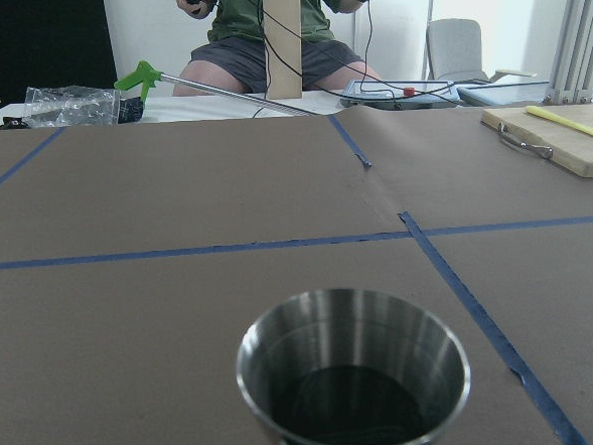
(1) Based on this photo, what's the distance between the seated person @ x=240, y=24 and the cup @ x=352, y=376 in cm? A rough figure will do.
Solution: 161 centimeters.
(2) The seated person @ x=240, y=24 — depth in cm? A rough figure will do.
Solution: 159 centimeters.
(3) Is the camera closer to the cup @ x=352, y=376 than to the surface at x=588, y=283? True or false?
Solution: True.
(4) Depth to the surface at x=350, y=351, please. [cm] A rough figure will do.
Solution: 17 centimeters.
